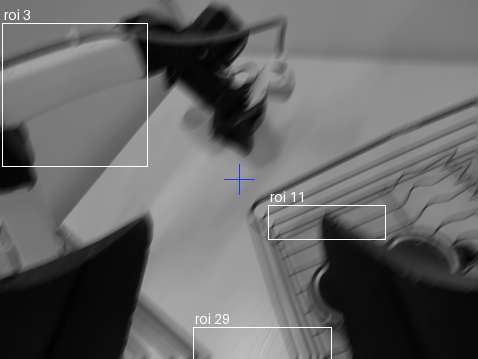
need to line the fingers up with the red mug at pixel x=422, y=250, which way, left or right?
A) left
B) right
B)
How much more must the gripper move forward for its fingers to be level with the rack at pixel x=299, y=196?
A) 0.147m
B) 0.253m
B)
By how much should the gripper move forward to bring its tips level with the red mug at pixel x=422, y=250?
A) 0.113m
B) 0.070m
B)
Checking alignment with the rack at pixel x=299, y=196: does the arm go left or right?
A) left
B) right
B)
